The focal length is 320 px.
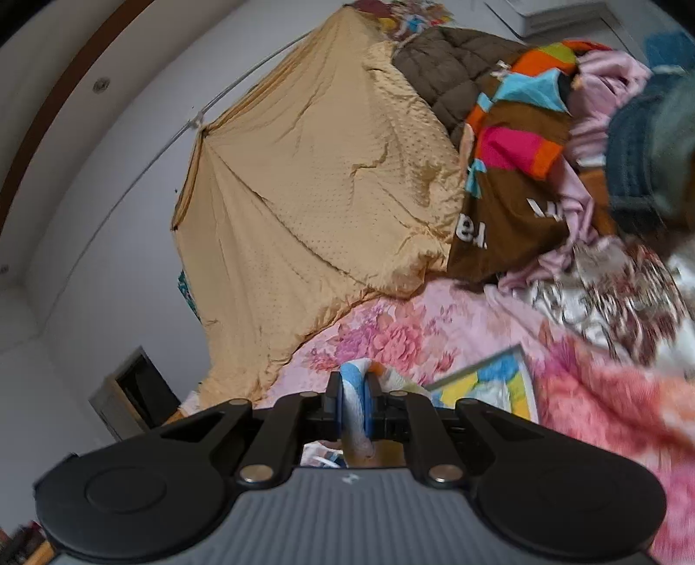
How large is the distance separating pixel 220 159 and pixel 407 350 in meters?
1.121

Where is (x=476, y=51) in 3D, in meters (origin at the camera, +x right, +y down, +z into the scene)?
(0.363, -0.725, 0.675)

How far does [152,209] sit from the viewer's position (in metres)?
1.375

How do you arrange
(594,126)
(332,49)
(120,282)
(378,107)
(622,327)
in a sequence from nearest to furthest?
(622,327)
(594,126)
(378,107)
(332,49)
(120,282)

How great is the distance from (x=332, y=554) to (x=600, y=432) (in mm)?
332

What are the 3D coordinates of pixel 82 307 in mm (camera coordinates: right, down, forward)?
(-1771, 40, 1572)

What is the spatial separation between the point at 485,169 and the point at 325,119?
30.96 inches

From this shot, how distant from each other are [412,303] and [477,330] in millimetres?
223

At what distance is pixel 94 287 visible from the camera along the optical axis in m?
1.527

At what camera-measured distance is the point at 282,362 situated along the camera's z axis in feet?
3.049

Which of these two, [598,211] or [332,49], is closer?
[598,211]

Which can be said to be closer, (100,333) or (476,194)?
(476,194)

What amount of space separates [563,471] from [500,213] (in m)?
0.570

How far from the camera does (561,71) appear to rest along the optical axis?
0.350 metres

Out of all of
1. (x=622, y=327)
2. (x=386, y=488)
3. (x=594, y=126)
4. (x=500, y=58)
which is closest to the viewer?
(x=386, y=488)

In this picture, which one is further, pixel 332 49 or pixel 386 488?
pixel 332 49

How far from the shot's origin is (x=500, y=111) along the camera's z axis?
488mm

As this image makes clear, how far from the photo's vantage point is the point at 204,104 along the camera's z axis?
122.7cm

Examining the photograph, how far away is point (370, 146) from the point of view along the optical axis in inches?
39.69

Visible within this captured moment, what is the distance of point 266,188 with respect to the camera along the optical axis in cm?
114.1

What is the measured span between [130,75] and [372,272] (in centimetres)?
171.7

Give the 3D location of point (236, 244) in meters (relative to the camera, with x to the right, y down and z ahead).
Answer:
(-0.430, -0.215, 1.143)

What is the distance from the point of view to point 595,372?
245 millimetres
